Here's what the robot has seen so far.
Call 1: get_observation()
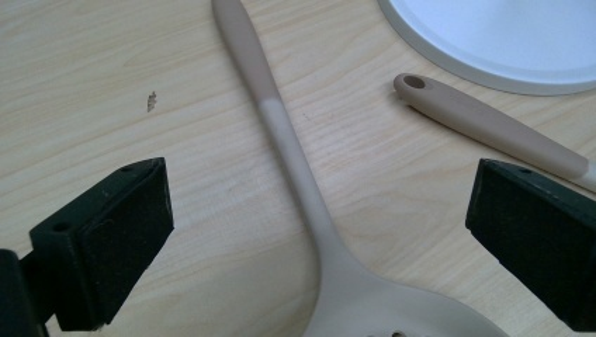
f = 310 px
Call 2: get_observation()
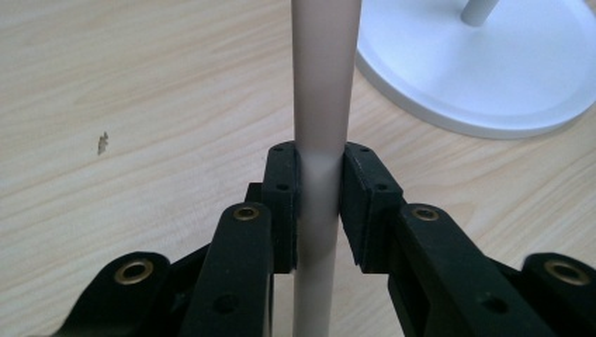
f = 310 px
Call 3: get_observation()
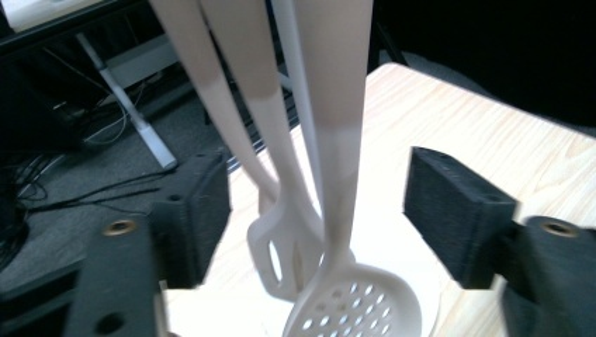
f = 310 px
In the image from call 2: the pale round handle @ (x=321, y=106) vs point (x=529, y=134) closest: The pale round handle @ (x=321, y=106)
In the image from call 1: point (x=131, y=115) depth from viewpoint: 20 centimetres
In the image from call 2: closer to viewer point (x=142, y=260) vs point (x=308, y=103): Point (x=142, y=260)
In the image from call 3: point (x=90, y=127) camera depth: 172 centimetres
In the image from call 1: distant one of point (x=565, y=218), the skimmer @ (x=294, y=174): The skimmer @ (x=294, y=174)
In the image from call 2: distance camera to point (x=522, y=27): 24 centimetres
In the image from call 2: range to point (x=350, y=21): 7 centimetres
